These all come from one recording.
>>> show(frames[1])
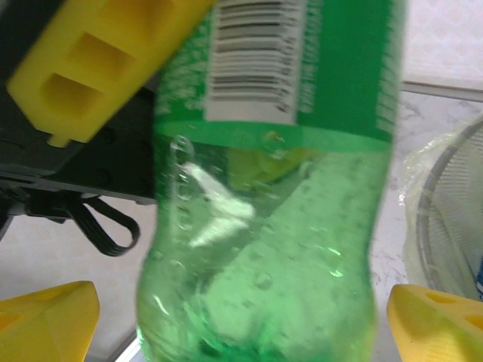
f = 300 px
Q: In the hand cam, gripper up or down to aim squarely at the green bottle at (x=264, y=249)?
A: Up.
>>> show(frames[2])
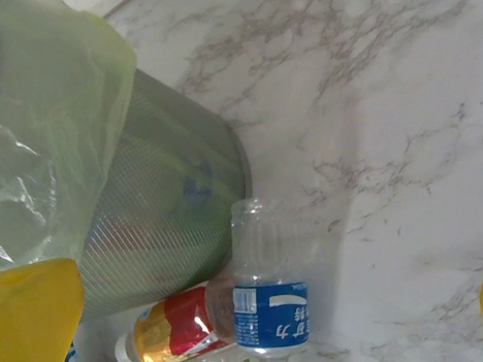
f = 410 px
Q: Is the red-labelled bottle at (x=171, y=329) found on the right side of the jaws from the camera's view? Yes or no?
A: No.
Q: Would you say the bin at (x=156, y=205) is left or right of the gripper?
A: Left.
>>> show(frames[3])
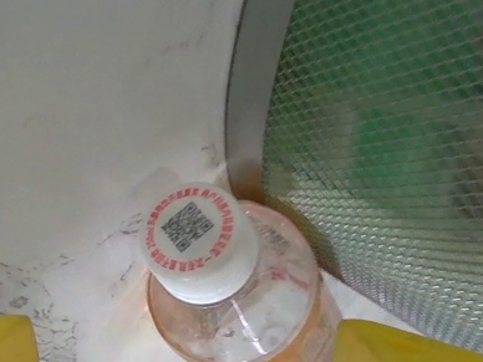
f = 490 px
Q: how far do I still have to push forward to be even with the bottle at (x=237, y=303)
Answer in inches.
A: 1.4 inches.
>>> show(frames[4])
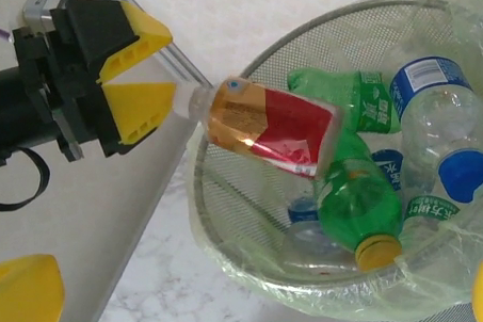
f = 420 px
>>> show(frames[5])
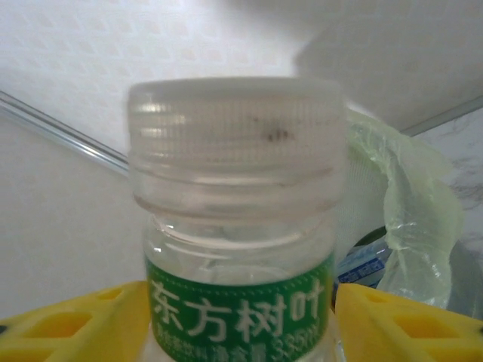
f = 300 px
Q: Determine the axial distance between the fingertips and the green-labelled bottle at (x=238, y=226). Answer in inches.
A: 0.2 inches.
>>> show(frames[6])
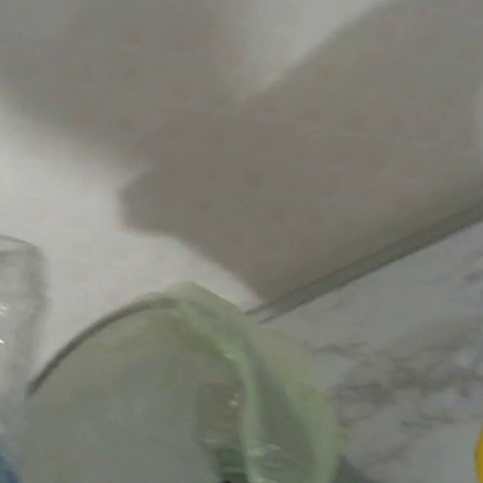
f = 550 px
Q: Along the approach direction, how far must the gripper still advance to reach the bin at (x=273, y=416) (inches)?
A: 6.5 inches.
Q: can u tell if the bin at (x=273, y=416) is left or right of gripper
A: Right.
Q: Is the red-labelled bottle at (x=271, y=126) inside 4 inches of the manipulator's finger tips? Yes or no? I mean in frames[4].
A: No.
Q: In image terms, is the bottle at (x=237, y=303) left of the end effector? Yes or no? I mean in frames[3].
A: No.
